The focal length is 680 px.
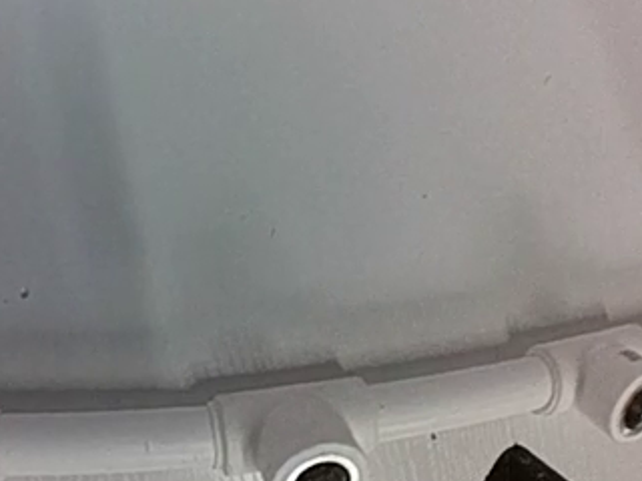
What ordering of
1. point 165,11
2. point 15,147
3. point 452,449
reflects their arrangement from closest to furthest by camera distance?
point 15,147
point 165,11
point 452,449

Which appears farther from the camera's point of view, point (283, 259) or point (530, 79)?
point (530, 79)

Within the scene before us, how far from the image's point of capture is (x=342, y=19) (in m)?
0.31

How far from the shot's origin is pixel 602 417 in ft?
0.93

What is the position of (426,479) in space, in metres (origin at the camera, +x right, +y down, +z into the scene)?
(0.052, 0.112, 0.308)

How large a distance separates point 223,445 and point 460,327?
126 mm

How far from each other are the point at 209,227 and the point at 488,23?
0.18 metres

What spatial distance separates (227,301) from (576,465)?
203 mm

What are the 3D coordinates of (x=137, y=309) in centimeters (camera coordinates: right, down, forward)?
(-7.5, 3.0, 27.7)

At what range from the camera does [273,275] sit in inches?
11.59

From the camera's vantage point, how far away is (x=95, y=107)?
0.28 meters

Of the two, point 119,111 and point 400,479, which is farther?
point 400,479

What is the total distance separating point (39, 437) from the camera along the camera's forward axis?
0.24 m

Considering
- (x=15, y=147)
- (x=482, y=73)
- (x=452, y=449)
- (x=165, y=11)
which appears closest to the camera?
(x=15, y=147)

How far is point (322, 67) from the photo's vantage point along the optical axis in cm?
30.9

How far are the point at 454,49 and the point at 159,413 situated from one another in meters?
0.22

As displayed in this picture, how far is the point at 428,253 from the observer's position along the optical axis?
317 mm

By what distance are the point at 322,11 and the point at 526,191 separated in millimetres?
135

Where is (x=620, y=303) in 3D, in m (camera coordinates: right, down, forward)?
(0.163, 0.037, 0.348)

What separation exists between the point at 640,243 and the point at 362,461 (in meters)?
0.21

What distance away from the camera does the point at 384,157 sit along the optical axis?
0.31 m

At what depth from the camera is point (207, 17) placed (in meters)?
0.29

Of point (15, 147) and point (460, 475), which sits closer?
point (15, 147)
